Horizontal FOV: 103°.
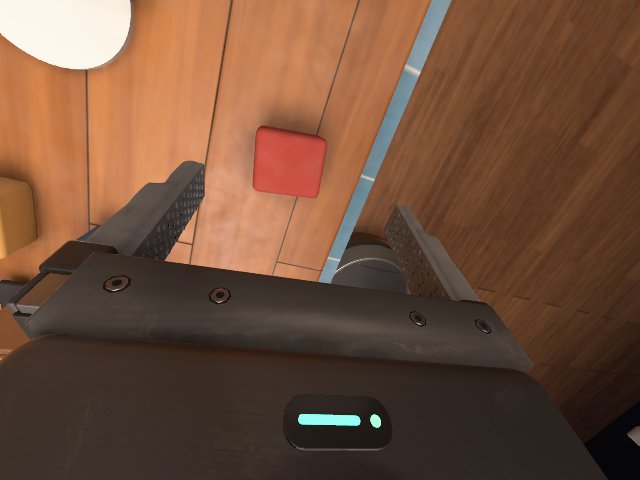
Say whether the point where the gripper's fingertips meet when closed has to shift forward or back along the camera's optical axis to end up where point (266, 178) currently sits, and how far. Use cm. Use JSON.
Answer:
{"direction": "forward", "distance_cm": 17.7}

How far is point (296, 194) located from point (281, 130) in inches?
3.19

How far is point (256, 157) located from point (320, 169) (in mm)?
82

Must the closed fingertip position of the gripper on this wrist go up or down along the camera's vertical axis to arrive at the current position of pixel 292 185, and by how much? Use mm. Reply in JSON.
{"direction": "up", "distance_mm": 49}

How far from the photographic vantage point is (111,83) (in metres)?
0.31

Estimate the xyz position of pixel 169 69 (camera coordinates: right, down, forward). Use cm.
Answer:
(-18.3, -20.7, 30.9)

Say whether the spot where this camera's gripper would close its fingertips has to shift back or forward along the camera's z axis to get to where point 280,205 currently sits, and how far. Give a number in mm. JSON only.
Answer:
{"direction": "forward", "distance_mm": 258}

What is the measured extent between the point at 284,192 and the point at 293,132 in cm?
7.6

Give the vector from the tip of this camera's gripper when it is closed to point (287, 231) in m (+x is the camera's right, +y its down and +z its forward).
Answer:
(-0.045, 0.009, 0.280)

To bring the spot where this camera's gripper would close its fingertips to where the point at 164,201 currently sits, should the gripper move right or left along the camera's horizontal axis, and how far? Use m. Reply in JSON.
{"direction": "left", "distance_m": 0.052}

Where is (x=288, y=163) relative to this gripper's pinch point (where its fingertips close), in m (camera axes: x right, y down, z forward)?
(-0.030, -0.074, 0.173)

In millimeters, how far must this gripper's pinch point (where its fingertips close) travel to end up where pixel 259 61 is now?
271

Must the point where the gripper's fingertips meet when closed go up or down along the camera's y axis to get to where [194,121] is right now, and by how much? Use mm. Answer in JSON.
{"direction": "up", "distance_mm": 134}

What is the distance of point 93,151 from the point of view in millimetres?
334

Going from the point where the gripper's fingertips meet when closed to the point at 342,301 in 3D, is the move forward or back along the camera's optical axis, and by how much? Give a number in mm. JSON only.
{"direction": "back", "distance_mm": 85}

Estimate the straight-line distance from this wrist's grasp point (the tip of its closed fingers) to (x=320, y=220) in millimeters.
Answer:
282

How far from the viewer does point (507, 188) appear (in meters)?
1.46

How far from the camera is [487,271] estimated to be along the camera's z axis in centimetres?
172.5

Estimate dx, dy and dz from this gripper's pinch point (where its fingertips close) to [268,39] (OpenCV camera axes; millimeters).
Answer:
(-54, -222, 161)

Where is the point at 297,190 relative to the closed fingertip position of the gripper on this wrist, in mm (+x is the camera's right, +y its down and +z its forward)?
(-21, -43, 190)
